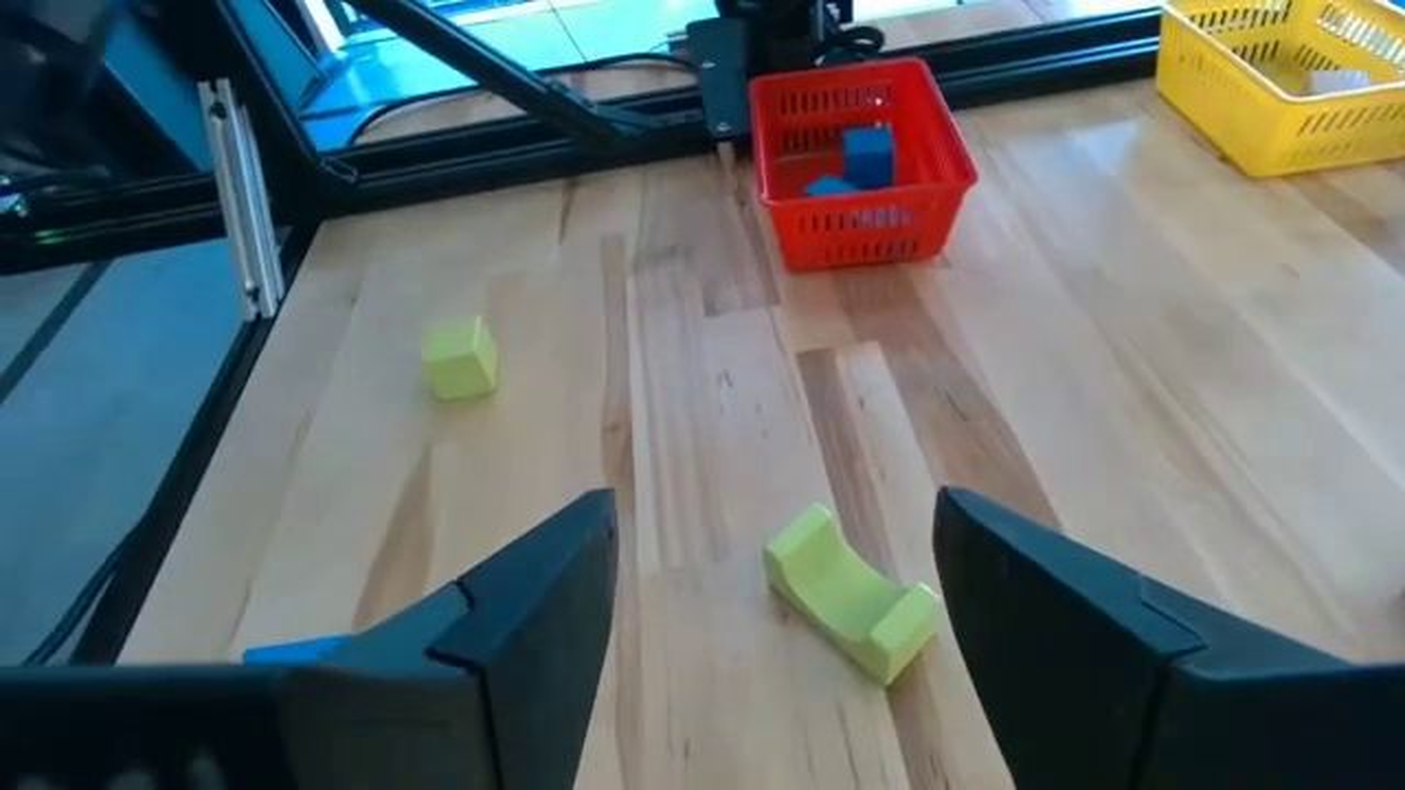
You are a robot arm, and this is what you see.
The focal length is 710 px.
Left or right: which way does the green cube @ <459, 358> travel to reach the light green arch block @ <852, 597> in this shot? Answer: right
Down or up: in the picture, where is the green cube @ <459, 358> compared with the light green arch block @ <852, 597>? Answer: up
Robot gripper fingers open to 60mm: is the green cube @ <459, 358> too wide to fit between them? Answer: no
